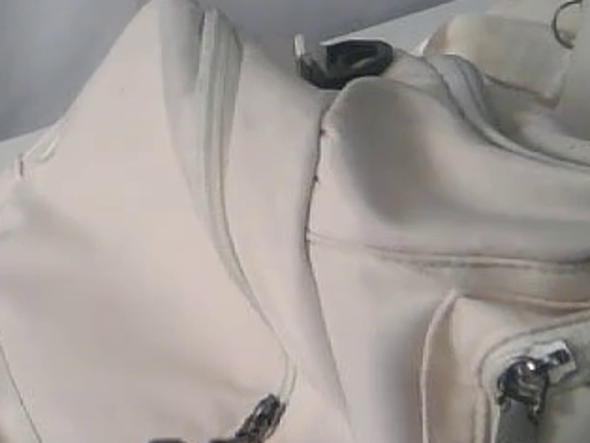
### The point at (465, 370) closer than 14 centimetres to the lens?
No.

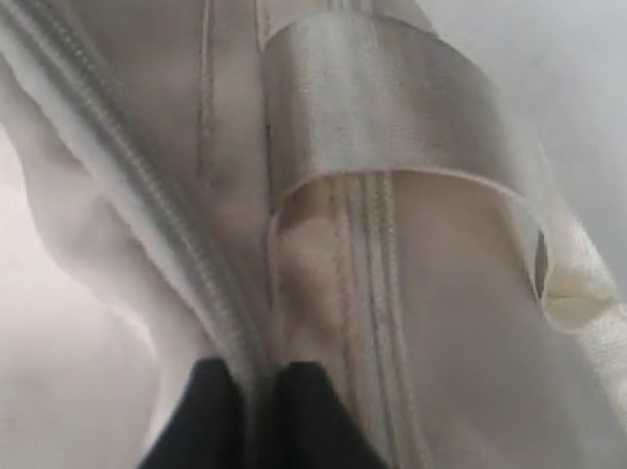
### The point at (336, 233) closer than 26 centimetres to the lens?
Yes.

